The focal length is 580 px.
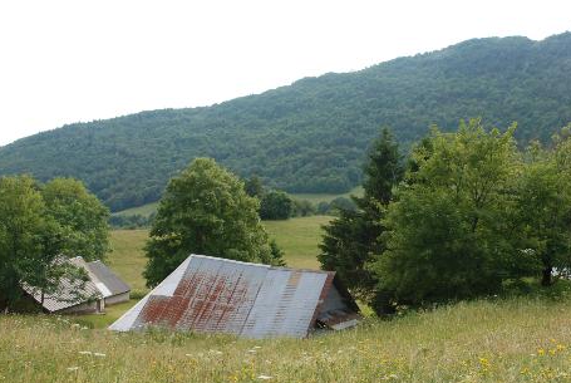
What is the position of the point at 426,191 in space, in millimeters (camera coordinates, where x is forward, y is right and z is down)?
(26926, 6655, 4)

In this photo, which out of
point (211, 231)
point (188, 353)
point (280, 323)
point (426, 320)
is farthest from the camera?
point (211, 231)

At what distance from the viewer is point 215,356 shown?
9979 mm

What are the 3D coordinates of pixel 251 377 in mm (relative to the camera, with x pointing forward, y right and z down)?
(7709, -455, 2516)

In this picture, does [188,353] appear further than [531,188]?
No

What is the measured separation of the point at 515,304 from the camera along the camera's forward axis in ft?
64.9

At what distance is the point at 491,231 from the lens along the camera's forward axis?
86.3 ft

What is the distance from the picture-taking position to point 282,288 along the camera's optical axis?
2599cm

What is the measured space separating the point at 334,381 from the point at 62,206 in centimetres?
4402

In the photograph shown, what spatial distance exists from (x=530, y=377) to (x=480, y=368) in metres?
1.02

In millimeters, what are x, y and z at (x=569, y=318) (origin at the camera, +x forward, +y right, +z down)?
(13174, 6821, 3035)

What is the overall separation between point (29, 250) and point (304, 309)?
90.3 ft

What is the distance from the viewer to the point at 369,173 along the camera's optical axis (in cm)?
3892

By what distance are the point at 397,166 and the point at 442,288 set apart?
13.5 m

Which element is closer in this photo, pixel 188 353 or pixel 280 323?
pixel 188 353

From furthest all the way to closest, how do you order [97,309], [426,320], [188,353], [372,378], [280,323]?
[97,309]
[280,323]
[426,320]
[188,353]
[372,378]

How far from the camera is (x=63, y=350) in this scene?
9846mm

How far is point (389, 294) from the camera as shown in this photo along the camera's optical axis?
33.8 metres

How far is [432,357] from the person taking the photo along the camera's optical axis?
896 cm

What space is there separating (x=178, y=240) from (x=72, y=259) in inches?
338

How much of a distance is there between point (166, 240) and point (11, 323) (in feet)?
104

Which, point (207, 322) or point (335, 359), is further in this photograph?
point (207, 322)

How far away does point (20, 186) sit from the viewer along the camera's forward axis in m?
46.2
